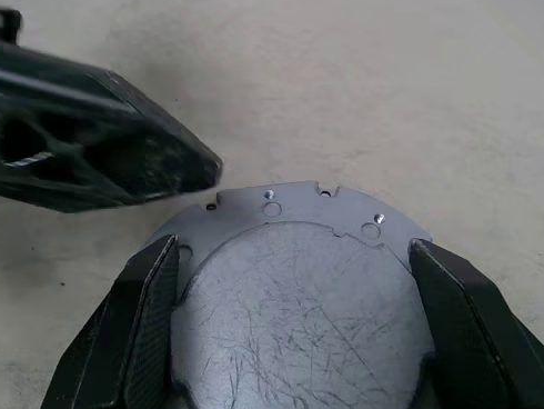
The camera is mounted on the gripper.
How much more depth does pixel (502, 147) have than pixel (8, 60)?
8.3 centimetres
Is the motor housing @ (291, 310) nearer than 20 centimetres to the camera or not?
Yes
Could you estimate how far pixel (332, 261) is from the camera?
10.3 centimetres
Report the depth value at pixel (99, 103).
7.3 centimetres
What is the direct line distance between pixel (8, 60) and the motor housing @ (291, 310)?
7.2 centimetres
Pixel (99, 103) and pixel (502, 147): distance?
13.4 centimetres
